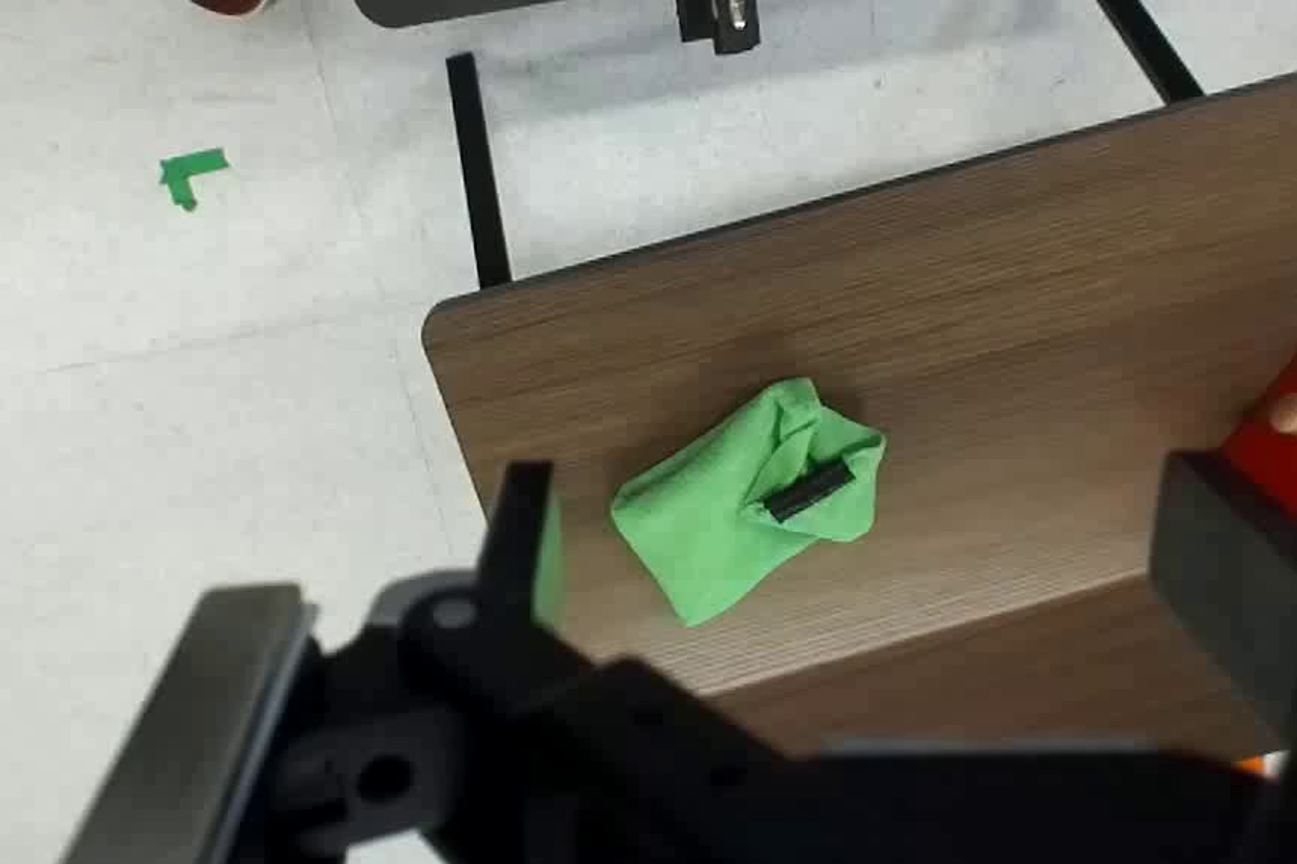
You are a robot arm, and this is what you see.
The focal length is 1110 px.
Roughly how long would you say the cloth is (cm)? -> 15.3 cm
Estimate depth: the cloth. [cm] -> 64.4 cm
